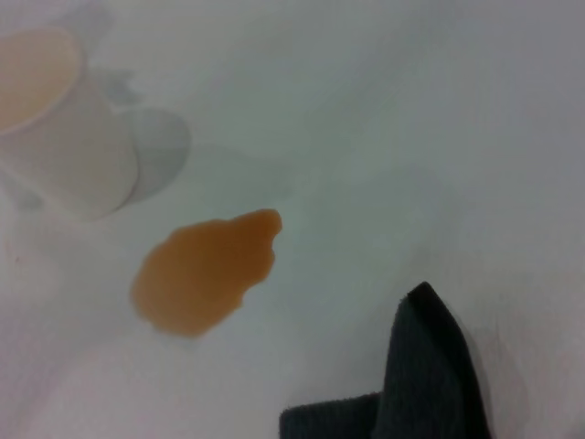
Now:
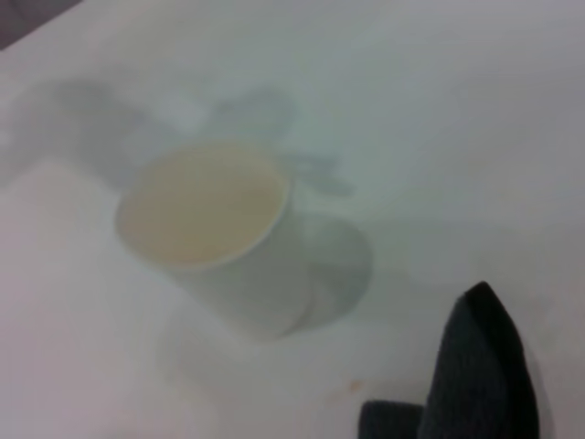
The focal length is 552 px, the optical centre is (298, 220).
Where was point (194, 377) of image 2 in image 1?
[46, 252]
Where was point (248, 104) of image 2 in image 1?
[86, 24]
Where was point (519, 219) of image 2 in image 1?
[313, 86]
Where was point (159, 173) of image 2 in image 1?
out of view
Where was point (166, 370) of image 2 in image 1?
[21, 252]
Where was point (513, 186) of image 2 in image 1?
[310, 62]
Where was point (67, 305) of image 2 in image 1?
out of view
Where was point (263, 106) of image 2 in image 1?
[100, 24]
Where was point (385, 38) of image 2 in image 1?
out of view
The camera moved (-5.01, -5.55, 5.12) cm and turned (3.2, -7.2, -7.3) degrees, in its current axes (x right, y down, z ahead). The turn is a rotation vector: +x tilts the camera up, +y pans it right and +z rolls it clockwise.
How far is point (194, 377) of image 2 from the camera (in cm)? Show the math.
Match in image 1: (46, 252)
Lens distortion: small
With the camera's turn undone = (46, 252) rotated by (-3.2, 7.2, 7.3) degrees = (121, 254)
Shift in y = 254 - 377 = -123 px
Pixels from centre = 254 - 220 = 34 px
Depth = (focal length · move down - pixels from centre · move ahead) / shift = (552 · (-5.55) - 34 · 5.12) / (-123) = (-3063.6 - 174.08) / (-123) = -3237.68 / (-123) = 26.3 cm
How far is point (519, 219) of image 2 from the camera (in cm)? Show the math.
Match in image 1: (313, 86)
Lens distortion: small
With the camera's turn undone = (313, 86) rotated by (-3.2, 7.2, 7.3) degrees = (397, 124)
Shift in x = 397 - 519 = -122 px
Pixels from centre = 397 - 298 = 99 px
Depth = (focal length · move right - pixels from centre · move ahead) / shift = (552 · (-5.01) - 99 · 5.12) / (-122) = (-2765.52 - 506.88) / (-122) = -3272.4 / (-122) = 26.8 cm
